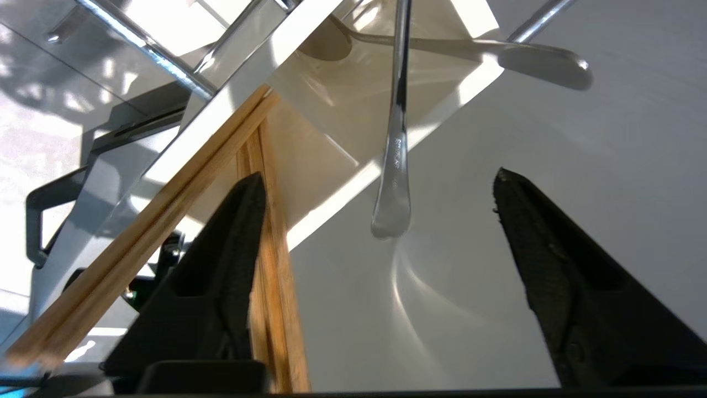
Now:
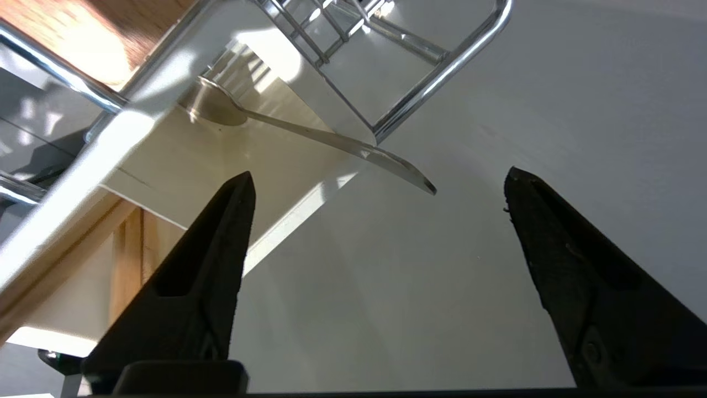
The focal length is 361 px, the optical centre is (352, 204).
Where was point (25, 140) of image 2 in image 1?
[105, 99]
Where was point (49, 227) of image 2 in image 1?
[221, 123]
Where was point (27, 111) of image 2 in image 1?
[107, 70]
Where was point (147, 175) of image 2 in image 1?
[288, 89]
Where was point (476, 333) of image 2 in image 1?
[604, 240]
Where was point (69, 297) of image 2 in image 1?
[210, 202]
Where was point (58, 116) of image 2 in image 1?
[134, 75]
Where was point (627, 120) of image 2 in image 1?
out of view
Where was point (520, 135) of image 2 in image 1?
[650, 58]
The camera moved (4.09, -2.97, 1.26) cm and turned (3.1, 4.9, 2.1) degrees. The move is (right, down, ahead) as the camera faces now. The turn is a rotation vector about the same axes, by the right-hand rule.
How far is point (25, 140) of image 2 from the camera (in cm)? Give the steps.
Match in image 1: (105, 99)
Lens distortion: small
With the camera's turn undone = (105, 99) rotated by (-3.1, -4.9, -2.1) degrees = (57, 124)
Disparity in x = 57 − 25 = 32 px
Pixels from centre = 57 − 352 = -295 px
Depth = (focal length × move right − pixels from centre × move ahead) ÷ disparity = (361 × 4.09 − (-295) × 1.26) ÷ 32 = (1476.49 − (-371.7)) ÷ 32 = 1848.19 ÷ 32 = 57.8 cm
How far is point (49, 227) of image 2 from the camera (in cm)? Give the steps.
Match in image 1: (221, 123)
Lens distortion: small
With the camera's turn undone = (221, 123) rotated by (-3.1, -4.9, -2.1) degrees = (184, 146)
Disparity in x = 184 − 49 = 135 px
Pixels from centre = 184 − 352 = -168 px
Depth = (focal length × move right − pixels from centre × move ahead) ÷ disparity = (361 × 4.09 − (-168) × 1.26) ÷ 135 = (1476.49 − (-211.68)) ÷ 135 = 1688.17 ÷ 135 = 12.5 cm
